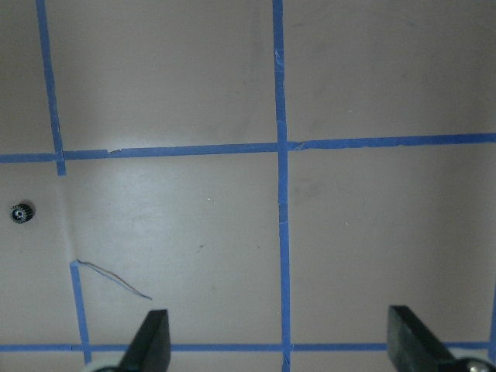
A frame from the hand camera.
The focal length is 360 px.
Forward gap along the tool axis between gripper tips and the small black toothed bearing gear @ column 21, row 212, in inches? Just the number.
10
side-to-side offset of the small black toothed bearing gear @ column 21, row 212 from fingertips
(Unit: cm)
27 left
